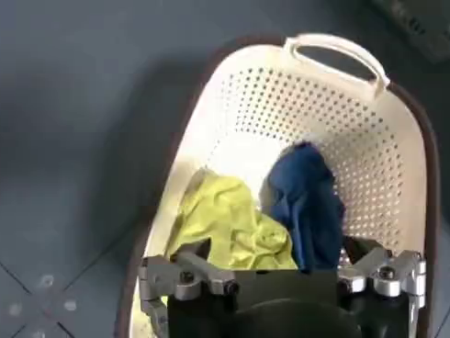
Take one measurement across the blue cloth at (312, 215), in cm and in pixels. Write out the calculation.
True span ≈ 19.0 cm
Edges: (277, 159), (339, 258)
Span in pixels = √((339 - 277)² + (258 - 159)²) = 117 px
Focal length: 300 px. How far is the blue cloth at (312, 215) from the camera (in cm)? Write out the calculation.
Depth = focal length × true span / span in pixels = 300 × 19.0 / 117 = 48.7 cm
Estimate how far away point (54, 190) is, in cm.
44.5
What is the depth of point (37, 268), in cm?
41.3
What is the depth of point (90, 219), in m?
0.446
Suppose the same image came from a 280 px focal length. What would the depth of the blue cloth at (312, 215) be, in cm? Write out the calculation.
Depth = focal length × true span / span in pixels = 280 × 19.0 / 117 = 45.5 cm
